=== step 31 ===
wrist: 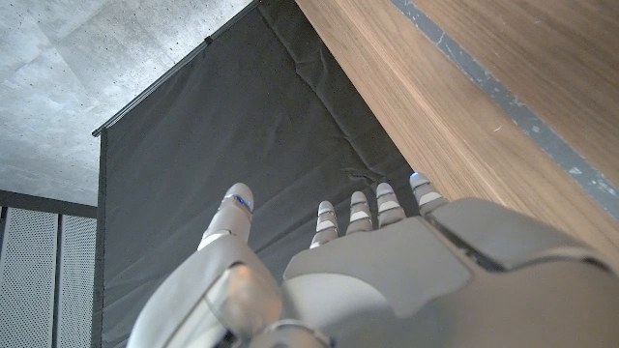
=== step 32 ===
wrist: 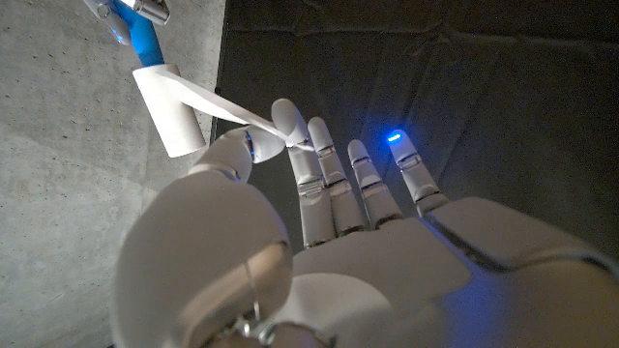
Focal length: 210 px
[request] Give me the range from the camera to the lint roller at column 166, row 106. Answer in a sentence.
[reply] The distance from the camera to the lint roller at column 166, row 106 comes out to 255 millimetres.
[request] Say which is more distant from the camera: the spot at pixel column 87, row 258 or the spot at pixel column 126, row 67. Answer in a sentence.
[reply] Of the spot at pixel column 87, row 258 and the spot at pixel column 126, row 67, the one sitting further away is the spot at pixel column 87, row 258.
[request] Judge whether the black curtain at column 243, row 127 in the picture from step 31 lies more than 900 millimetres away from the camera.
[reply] no
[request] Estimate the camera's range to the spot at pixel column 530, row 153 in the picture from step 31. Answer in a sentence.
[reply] The image puts the spot at pixel column 530, row 153 in the picture from step 31 at a depth of 178 millimetres.
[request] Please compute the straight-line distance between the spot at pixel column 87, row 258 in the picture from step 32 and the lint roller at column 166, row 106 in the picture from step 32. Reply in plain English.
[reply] Straight-line distance, the spot at pixel column 87, row 258 in the picture from step 32 to the lint roller at column 166, row 106 in the picture from step 32: 890 millimetres.
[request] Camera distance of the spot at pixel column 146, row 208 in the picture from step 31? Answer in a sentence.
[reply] The spot at pixel column 146, row 208 in the picture from step 31 sits 589 millimetres from the camera.
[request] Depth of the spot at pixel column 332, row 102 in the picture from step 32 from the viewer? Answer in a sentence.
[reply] The depth of the spot at pixel column 332, row 102 in the picture from step 32 is 546 millimetres.
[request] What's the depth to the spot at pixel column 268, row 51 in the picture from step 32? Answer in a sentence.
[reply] The spot at pixel column 268, row 51 in the picture from step 32 lies at roughly 677 millimetres from the camera.
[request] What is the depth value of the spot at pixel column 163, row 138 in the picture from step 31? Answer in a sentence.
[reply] The z-distance from the camera to the spot at pixel column 163, row 138 in the picture from step 31 is 668 millimetres.
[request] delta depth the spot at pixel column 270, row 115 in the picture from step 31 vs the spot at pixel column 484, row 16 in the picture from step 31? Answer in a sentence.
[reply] Measured from the camera, the spot at pixel column 270, row 115 in the picture from step 31 sits behind the spot at pixel column 484, row 16 in the picture from step 31 by 402 millimetres.
